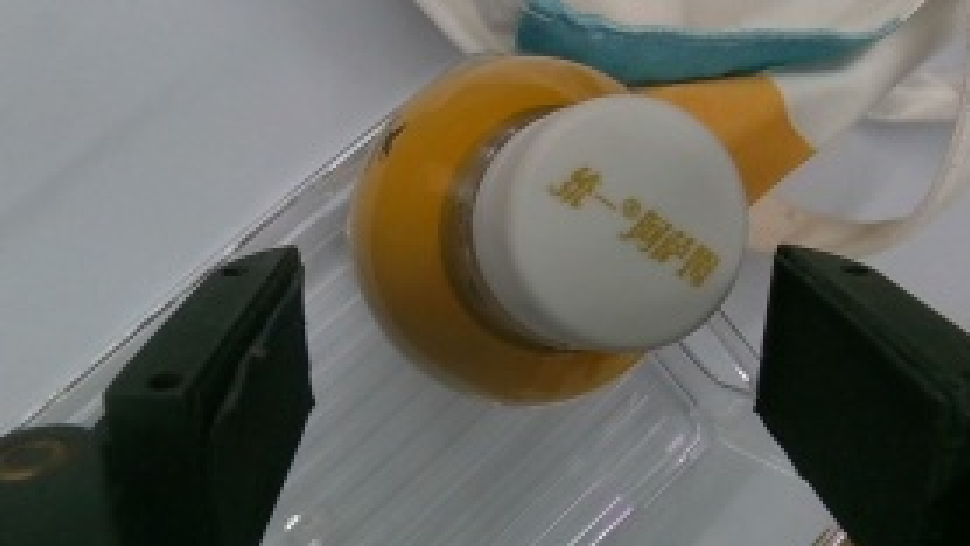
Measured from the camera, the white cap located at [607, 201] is 8.6 cm away.
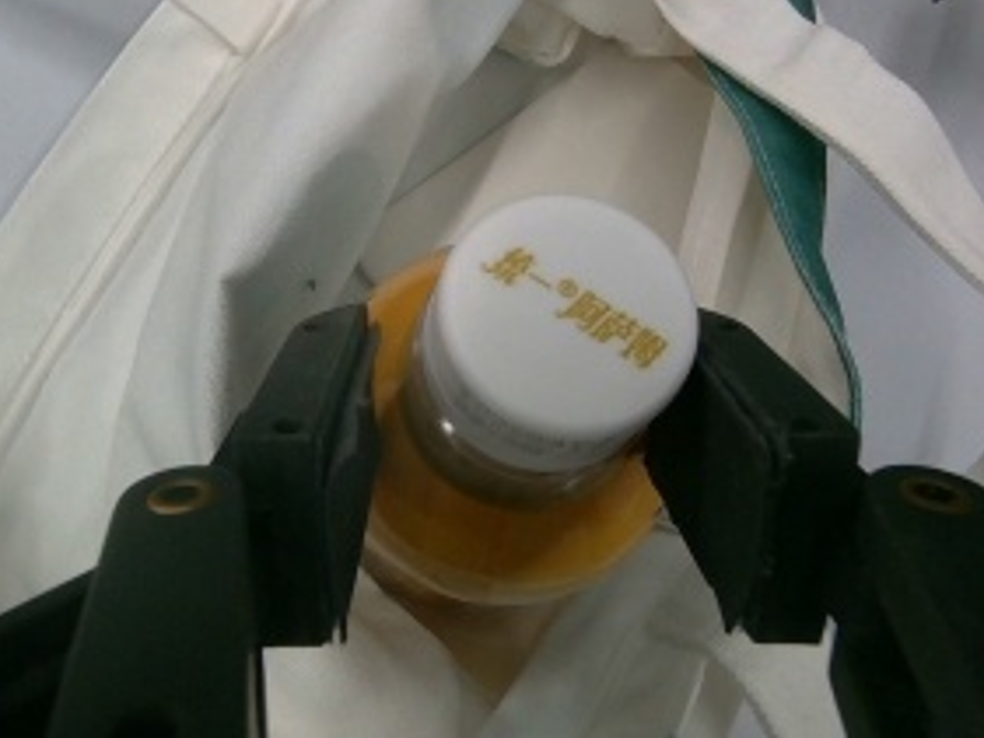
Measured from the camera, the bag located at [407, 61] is 18.9 cm away.
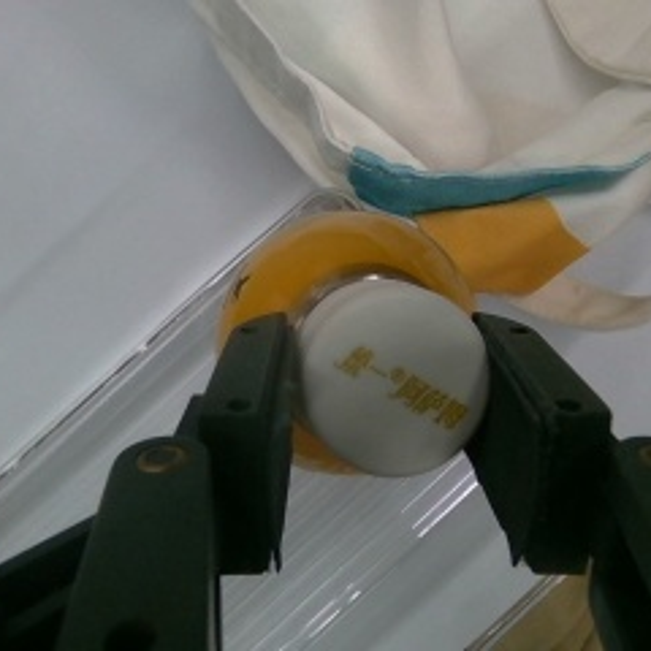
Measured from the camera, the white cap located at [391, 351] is 9.1 cm away.
